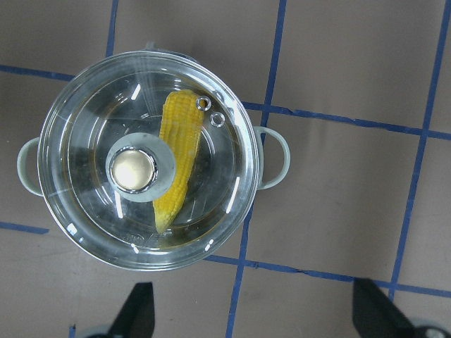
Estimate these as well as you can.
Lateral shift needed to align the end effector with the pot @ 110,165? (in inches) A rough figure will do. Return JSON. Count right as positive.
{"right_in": -5}

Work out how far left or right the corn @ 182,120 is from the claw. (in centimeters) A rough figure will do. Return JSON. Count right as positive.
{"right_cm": -7}

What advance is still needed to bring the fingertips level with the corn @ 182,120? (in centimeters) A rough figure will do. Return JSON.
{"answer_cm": 24}

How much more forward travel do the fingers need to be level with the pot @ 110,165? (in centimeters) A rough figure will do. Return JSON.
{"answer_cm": 15}

